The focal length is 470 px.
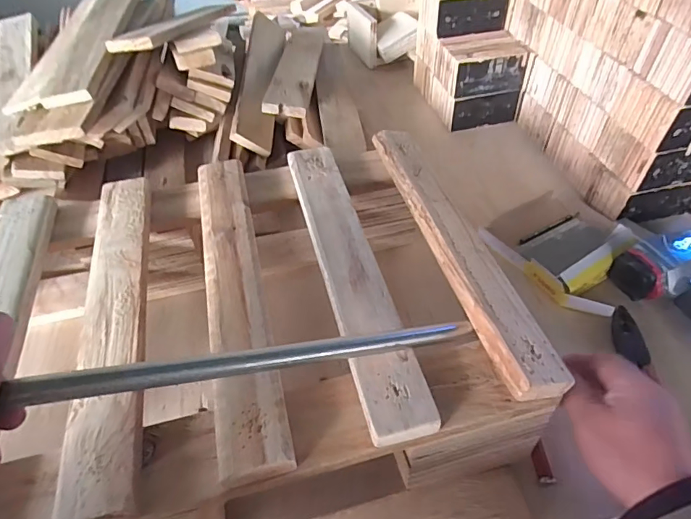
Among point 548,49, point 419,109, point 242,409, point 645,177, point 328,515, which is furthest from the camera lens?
point 419,109

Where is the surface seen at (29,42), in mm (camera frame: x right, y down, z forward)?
(-517, -355, 772)

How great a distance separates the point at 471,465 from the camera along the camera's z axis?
0.403 meters

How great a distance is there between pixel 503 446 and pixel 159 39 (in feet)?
2.054

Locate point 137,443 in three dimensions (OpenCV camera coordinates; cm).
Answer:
(-14.4, 12.7, 32.5)

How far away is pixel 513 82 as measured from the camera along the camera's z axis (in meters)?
0.781

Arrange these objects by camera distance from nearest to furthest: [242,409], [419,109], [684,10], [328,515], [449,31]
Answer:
[242,409], [328,515], [684,10], [449,31], [419,109]

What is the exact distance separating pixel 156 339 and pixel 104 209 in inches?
5.98

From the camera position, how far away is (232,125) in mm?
683

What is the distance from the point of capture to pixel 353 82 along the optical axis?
0.957 meters

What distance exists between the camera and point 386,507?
1.325 ft

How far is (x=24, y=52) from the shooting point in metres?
0.749

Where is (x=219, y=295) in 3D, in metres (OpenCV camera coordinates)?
(-0.108, 0.031, 0.405)

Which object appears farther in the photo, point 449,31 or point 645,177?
point 449,31

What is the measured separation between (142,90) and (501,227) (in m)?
0.518

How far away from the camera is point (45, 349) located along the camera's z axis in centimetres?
56.4

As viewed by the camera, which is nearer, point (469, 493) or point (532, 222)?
point (469, 493)

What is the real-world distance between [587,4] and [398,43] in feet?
1.350

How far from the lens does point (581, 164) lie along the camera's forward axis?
0.685 metres

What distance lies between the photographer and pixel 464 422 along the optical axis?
343 mm

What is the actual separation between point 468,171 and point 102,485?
63.3 cm

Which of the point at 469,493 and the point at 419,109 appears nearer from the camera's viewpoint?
the point at 469,493

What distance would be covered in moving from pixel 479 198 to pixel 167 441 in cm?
53.5
